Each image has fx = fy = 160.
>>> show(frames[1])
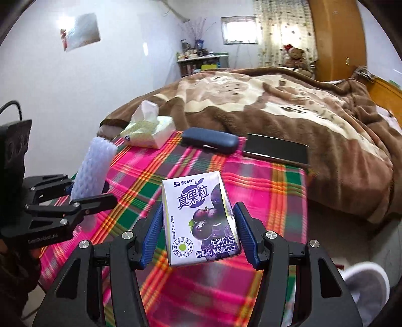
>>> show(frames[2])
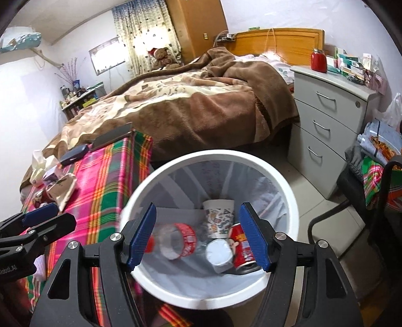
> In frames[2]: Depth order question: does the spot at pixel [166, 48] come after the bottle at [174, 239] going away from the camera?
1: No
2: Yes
2
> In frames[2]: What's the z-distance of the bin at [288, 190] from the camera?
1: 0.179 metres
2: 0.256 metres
1
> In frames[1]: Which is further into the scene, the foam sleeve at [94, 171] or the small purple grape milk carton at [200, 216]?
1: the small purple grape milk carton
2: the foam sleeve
2
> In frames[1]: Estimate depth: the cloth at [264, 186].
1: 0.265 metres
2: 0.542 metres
1
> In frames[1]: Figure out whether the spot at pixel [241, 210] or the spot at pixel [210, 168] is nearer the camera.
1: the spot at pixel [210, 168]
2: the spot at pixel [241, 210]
2
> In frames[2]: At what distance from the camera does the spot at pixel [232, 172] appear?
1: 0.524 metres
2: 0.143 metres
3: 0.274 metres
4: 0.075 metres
3
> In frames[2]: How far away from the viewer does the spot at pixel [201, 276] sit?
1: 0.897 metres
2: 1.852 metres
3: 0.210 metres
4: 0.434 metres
3
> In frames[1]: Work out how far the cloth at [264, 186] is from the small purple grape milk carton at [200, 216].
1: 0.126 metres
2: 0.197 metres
2
